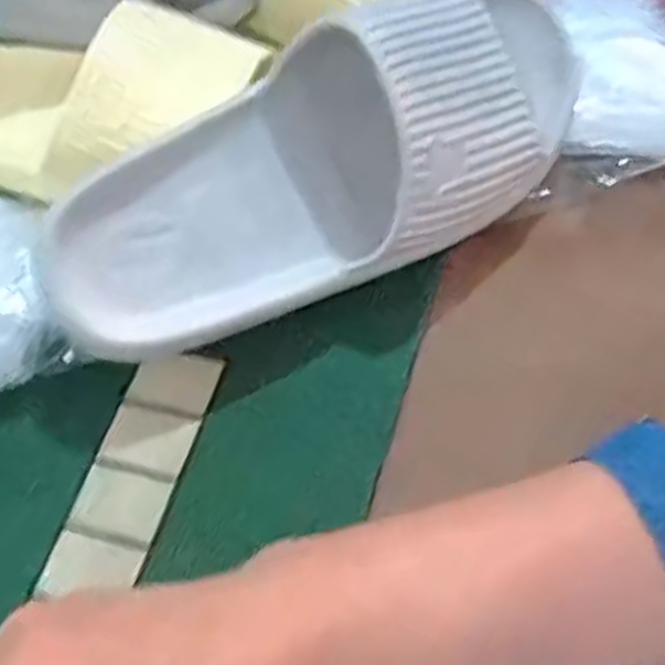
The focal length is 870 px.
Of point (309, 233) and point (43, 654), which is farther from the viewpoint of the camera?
point (309, 233)

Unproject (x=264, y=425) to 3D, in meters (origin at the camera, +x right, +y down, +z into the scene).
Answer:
(-0.030, 0.041, 0.387)

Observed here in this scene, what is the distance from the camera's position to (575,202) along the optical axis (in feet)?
1.42

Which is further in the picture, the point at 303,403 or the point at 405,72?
the point at 303,403

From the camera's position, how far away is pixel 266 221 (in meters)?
0.39

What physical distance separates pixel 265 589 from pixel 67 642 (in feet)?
0.19

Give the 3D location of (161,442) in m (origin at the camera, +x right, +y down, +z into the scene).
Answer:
(-0.076, 0.049, 0.384)

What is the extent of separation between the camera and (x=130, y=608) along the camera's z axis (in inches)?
9.66

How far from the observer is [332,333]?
405 mm

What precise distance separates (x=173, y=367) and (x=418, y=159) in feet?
0.47

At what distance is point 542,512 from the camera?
283mm

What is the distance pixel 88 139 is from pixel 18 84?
9.2 centimetres

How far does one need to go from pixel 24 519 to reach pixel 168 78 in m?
0.22

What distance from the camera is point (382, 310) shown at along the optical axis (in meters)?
0.41

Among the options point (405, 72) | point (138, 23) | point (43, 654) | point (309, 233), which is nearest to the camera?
point (43, 654)

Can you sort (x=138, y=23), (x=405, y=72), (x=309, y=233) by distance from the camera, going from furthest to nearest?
(x=138, y=23)
(x=309, y=233)
(x=405, y=72)

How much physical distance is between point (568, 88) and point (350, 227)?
134 mm

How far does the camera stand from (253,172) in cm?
38.7

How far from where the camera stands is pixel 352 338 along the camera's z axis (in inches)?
15.95

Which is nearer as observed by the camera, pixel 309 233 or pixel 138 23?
pixel 309 233

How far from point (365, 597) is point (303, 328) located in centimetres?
17.1

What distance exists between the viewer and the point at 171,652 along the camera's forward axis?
23.3cm

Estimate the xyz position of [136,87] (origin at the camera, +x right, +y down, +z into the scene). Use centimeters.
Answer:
(-9.3, -11.5, 41.3)
